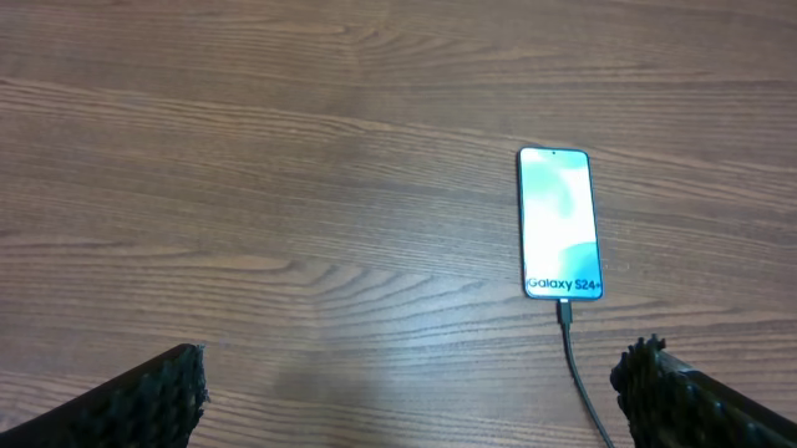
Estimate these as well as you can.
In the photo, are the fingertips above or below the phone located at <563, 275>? below
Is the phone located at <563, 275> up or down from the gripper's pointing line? down
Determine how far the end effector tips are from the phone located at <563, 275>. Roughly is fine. approximately 33 cm
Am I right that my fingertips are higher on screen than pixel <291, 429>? yes
